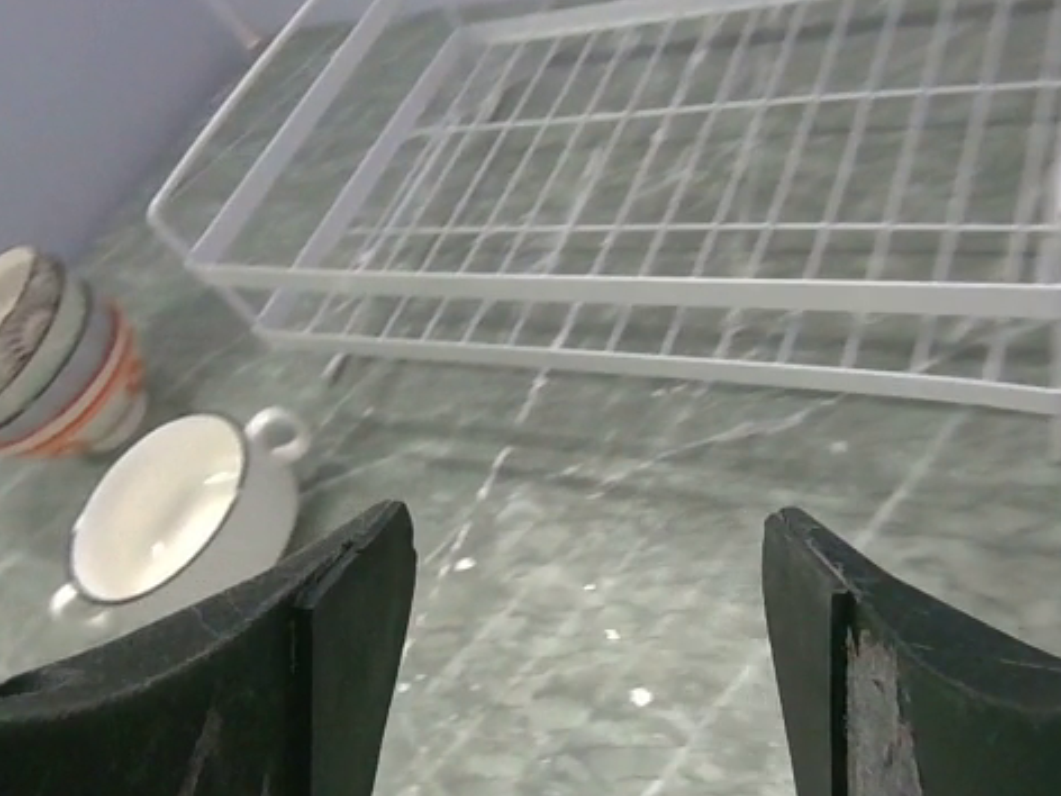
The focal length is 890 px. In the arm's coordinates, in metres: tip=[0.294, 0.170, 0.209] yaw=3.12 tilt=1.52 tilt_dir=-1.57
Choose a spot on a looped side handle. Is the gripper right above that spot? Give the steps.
Looped side handle: pixel (293, 444)
Where the gripper would land: (833, 791)
Gap right in the picture ≈ -0.261 m
Gap up in the picture ≈ 0.193 m
Picture right, in the arm's axes = (cos(yaw), sin(yaw)) = (cos(3.12), sin(3.12)) = (-1.000, 0.022)
Picture up, in the arm's axes = (-sin(yaw), cos(yaw)) = (-0.022, -1.000)
Move = gap right × picture right + gap up × picture up = -0.261 × (-1.000, 0.022) + 0.193 × (-0.022, -1.000) = (0.257, -0.199) m
New position = tip + move = (0.294, 0.170) + (0.257, -0.199) = (0.551, -0.029) m
Distance to move = √(0.257² + (-0.199)²) = 0.325 m
Lined up (within 0.02 m)? 0.325 ≥ 0.02, so no
